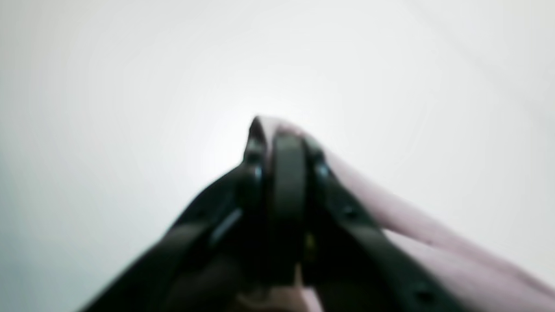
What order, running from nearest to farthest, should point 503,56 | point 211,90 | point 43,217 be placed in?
point 43,217, point 211,90, point 503,56

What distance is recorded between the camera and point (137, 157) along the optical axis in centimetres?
21.3

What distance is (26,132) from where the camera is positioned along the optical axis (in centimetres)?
20.6

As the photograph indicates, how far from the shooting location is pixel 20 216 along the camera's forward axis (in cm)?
18.0

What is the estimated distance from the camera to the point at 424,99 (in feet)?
0.984

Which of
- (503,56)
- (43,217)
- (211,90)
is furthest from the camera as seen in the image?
(503,56)

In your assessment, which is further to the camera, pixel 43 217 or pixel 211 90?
pixel 211 90

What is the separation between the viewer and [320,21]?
31.8 cm

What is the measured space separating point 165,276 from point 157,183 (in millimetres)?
153

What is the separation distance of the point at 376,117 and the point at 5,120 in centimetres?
24.6

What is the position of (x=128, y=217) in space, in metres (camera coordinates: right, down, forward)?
(-0.083, 0.034, 0.193)

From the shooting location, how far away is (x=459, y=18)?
1.225 ft

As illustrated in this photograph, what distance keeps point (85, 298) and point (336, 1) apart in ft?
1.020

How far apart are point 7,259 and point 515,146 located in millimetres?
364

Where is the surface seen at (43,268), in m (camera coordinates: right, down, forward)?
(-0.117, 0.056, 0.171)

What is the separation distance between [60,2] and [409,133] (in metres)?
0.278

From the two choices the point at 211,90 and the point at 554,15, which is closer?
the point at 211,90

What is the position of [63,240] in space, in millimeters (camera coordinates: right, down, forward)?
(-111, 44, 179)

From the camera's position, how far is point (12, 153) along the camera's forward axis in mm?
197

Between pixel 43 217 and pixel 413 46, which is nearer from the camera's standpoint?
pixel 43 217

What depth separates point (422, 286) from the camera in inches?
2.50

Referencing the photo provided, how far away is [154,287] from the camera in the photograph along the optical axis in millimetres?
61

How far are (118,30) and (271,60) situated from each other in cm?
11.3
